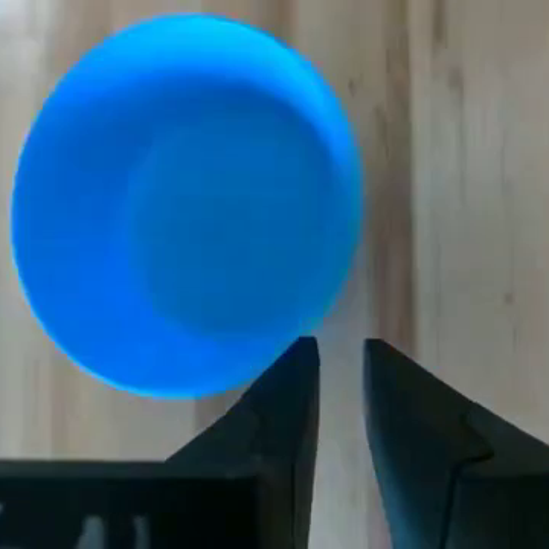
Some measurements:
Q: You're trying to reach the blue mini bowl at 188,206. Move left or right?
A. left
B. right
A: A.
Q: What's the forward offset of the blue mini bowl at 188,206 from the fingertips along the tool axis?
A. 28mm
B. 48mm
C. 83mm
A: C.
